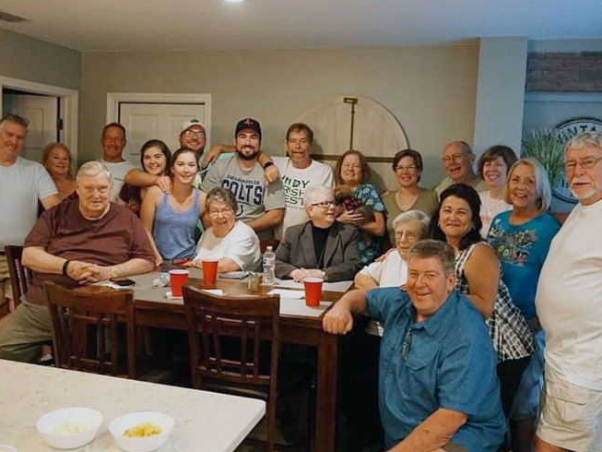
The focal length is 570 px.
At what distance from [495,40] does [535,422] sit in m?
2.67

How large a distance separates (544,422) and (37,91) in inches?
177

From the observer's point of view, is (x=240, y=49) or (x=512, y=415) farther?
(x=240, y=49)

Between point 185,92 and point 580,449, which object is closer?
point 580,449

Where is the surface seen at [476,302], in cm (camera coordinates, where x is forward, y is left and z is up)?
(221, -67, -29)

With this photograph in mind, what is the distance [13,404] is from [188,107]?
397 centimetres

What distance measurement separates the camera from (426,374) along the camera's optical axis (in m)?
1.97

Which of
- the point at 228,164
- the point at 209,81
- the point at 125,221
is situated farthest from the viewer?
the point at 209,81

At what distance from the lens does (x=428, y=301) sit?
1.99 meters

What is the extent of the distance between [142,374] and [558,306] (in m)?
1.77

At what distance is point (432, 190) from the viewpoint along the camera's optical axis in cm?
403

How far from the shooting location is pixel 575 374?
1982mm

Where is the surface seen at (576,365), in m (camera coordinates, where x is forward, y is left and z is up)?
(1.98, -0.95, -0.48)

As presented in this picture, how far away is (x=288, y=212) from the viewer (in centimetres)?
410

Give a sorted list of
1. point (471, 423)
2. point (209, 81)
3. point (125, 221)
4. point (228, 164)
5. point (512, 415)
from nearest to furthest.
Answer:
1. point (471, 423)
2. point (512, 415)
3. point (125, 221)
4. point (228, 164)
5. point (209, 81)

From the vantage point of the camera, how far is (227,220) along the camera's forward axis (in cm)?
329

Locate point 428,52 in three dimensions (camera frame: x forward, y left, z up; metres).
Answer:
(4.43, -0.98, 1.34)

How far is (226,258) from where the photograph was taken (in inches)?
127

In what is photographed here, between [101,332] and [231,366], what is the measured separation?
542 mm

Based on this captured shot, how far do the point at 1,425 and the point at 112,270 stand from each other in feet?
5.54

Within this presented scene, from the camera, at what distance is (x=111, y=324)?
2.30 meters

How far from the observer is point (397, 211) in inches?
149

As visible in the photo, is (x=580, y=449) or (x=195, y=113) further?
(x=195, y=113)
